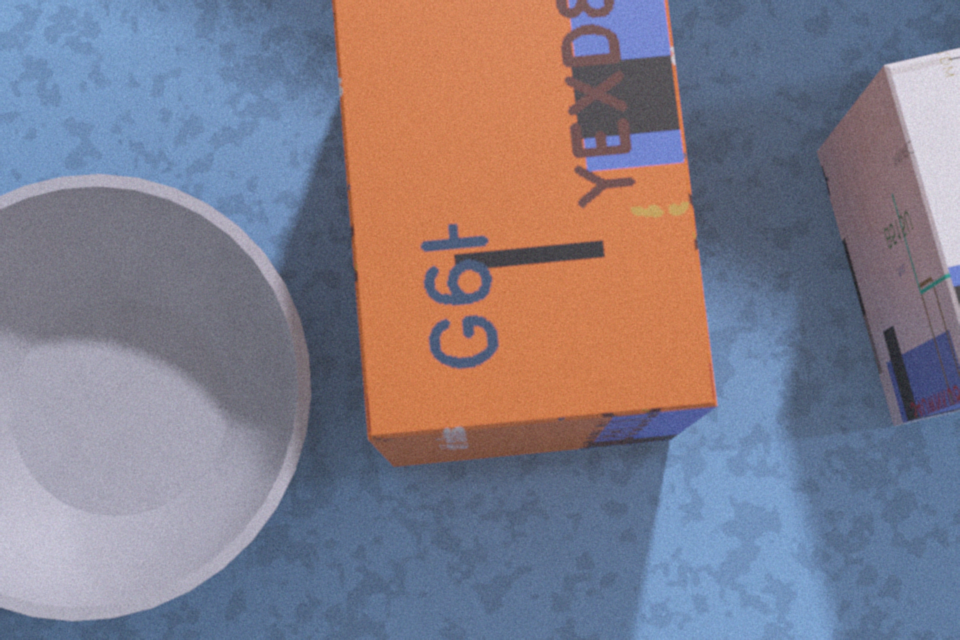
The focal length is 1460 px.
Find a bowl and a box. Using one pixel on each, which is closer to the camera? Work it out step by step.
Bowl: at (136, 395), depth ≈ 37.1 cm
Box: at (520, 226), depth ≈ 29.9 cm
Compare the depths: 29.9 < 37.1
Closer to the camera: box
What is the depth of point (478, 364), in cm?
29.5
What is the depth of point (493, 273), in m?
0.298
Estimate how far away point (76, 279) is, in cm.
37.2
